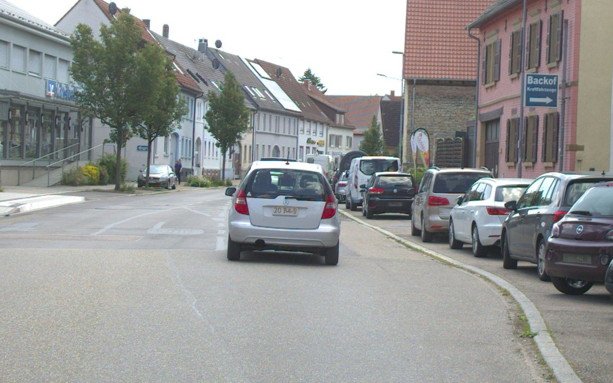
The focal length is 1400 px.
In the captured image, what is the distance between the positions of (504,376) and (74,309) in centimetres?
530

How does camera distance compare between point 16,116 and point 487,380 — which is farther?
point 16,116

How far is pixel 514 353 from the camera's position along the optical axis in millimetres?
12224

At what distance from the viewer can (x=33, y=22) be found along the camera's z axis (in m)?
68.5

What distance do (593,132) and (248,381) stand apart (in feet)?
108

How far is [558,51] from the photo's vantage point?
45164 millimetres

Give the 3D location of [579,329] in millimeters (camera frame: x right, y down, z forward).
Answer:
(2725, 1372, 14032)

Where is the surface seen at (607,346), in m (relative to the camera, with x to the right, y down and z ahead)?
(2.74, 1.40, 12.78)

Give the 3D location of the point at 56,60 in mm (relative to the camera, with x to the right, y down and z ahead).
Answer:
(-13394, -6977, 74678)

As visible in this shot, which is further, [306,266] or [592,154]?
[592,154]

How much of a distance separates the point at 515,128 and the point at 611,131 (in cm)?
1039

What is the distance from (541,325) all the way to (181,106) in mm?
63552

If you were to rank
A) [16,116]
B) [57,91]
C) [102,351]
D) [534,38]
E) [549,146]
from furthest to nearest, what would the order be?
1. [57,91]
2. [16,116]
3. [534,38]
4. [549,146]
5. [102,351]

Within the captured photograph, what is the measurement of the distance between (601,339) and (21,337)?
5.41 m

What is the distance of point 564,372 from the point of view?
10.9 m

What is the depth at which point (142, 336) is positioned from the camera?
12253 millimetres

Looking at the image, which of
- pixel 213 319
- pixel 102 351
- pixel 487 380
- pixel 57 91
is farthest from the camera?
pixel 57 91

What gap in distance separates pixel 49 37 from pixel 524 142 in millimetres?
31849

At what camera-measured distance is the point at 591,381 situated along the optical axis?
10515mm

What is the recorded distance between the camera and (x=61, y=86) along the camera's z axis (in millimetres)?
75333

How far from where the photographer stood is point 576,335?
13.5 metres

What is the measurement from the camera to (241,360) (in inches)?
433
